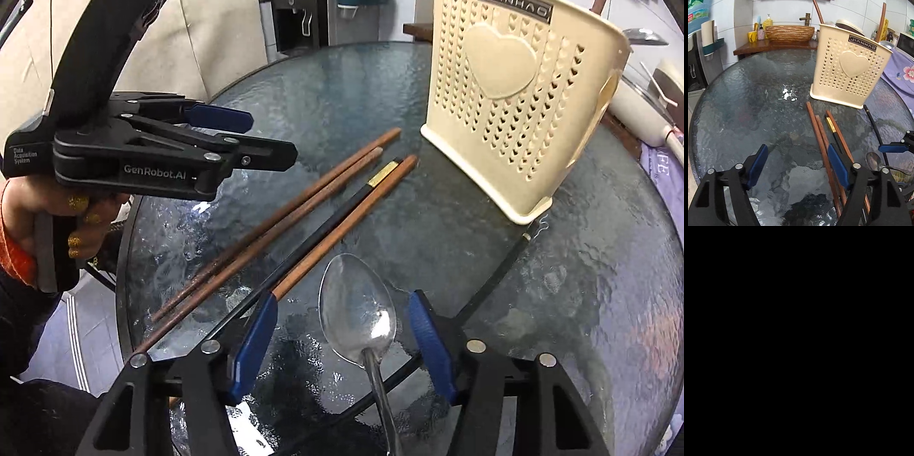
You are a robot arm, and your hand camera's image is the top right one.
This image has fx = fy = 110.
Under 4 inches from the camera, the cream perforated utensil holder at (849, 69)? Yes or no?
No.

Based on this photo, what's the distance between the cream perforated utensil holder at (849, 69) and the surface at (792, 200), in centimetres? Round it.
They're about 22 centimetres apart.

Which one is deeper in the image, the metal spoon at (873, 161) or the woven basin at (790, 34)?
the woven basin

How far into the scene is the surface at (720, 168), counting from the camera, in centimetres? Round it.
Approximately 11 centimetres.

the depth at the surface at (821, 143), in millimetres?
157 millimetres or so.

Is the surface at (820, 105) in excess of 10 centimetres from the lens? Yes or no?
Yes.

